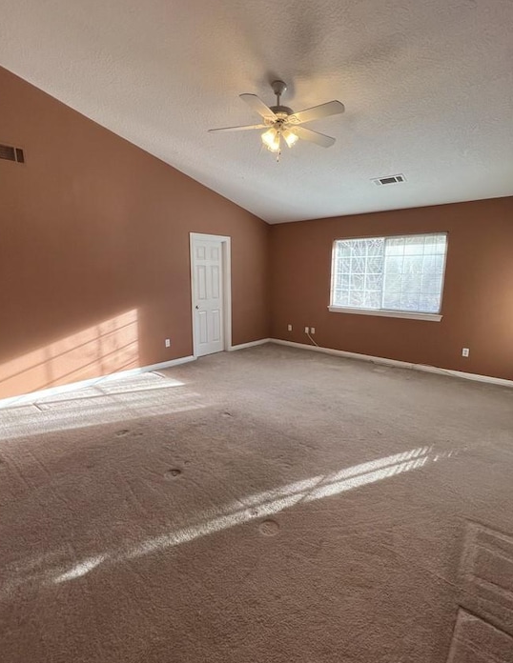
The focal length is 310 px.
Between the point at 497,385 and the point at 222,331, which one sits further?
the point at 222,331

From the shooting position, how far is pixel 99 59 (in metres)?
2.78

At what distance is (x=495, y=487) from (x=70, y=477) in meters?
3.12

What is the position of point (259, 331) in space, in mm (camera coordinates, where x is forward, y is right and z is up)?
(6745, 75, 33)

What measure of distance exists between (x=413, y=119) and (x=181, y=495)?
12.1ft

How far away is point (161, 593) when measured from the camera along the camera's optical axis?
61.8 inches

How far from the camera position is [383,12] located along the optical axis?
6.14 ft

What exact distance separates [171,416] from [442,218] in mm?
4551

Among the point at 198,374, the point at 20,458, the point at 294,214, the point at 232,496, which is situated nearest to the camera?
the point at 232,496

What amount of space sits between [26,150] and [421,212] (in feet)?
17.1

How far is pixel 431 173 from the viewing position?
3.67 metres

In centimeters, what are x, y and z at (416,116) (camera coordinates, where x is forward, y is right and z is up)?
(275, 144, 195)

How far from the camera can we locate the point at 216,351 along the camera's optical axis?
605 centimetres

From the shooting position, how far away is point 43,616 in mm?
1469

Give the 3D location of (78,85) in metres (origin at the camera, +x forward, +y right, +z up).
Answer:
(3.22, -1.89, 2.63)

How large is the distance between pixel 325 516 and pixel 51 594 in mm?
1500

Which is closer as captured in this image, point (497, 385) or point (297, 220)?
point (497, 385)

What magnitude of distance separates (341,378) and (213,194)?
372 cm

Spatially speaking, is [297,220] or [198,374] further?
[297,220]

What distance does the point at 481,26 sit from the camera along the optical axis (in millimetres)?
1854

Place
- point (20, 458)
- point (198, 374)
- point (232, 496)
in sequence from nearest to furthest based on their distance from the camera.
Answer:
point (232, 496) → point (20, 458) → point (198, 374)

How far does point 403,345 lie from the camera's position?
201 inches

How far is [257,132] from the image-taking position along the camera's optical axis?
3.36 m
